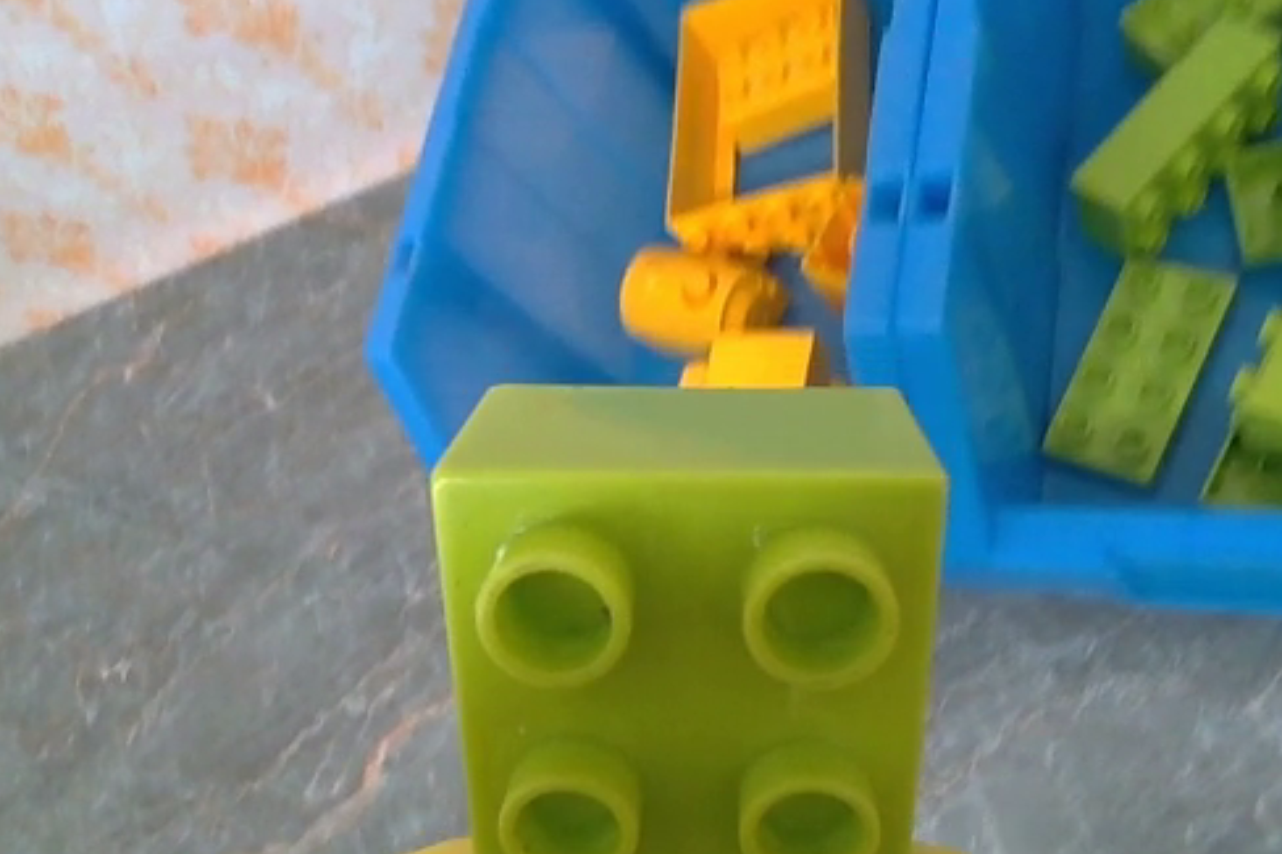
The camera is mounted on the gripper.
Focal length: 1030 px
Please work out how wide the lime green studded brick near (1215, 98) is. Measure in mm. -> 29mm
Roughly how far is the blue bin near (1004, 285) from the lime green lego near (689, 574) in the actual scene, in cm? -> 21.4cm
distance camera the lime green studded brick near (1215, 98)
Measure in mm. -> 281mm
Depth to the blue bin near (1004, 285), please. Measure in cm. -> 25.7cm
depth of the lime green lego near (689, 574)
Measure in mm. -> 67mm
